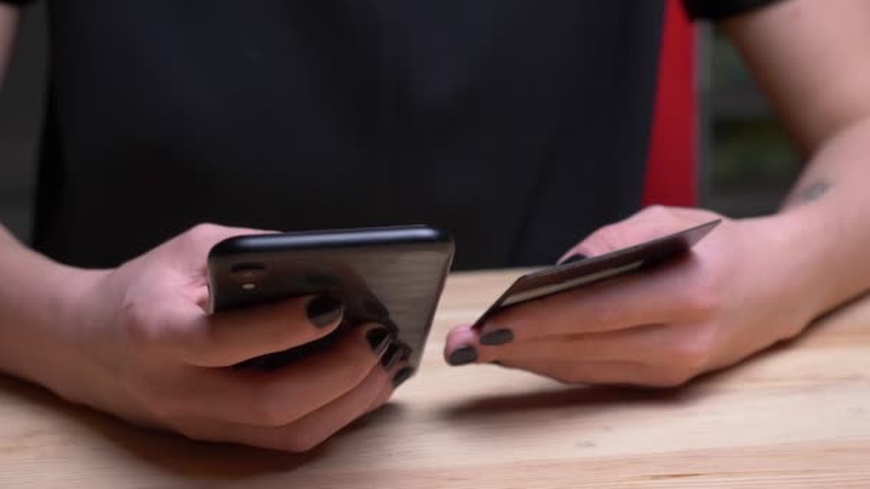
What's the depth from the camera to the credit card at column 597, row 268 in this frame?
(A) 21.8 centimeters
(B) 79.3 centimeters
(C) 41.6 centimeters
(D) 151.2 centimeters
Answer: (C)
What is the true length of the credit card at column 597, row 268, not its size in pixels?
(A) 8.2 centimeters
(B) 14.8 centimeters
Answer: (A)
